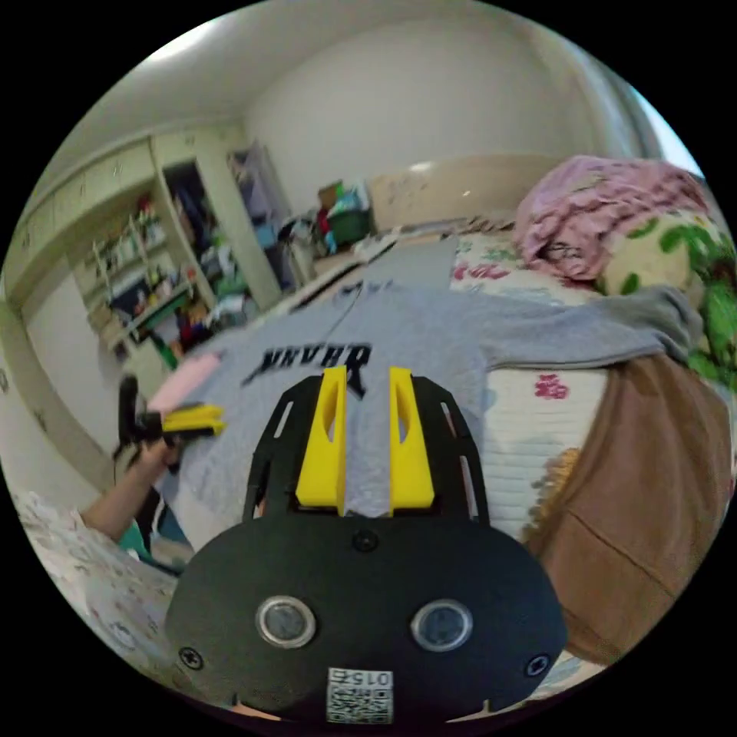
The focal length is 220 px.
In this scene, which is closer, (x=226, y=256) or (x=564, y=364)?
(x=564, y=364)

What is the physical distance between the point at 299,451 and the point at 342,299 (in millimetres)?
674

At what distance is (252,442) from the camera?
326mm

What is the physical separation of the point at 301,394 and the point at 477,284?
631mm

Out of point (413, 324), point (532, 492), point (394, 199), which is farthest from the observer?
point (394, 199)

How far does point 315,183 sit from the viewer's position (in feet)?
6.464

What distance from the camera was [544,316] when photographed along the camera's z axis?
33.5cm

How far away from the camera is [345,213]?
5.844 ft

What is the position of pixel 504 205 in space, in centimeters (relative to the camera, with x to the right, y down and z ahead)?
(117.0, -146.7, 132.8)

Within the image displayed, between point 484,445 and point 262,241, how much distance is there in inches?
132.56

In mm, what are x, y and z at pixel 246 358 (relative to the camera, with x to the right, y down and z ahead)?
(-362, -49, 577)

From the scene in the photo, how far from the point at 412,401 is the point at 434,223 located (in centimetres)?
226.6

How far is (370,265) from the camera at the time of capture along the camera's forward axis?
1097 mm

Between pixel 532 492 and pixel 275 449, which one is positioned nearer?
pixel 275 449

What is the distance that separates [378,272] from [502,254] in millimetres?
549

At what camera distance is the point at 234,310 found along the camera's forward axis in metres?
1.871

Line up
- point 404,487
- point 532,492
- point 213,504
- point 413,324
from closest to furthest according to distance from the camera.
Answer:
1. point 404,487
2. point 532,492
3. point 213,504
4. point 413,324

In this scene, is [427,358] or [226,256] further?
[226,256]

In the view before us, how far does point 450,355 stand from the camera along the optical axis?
1.126 feet

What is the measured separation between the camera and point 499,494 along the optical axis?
187 mm

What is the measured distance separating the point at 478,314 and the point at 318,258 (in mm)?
2139

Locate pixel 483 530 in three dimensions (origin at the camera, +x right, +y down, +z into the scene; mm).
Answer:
(30, 41, 45)

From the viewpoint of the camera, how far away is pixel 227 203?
1813 millimetres
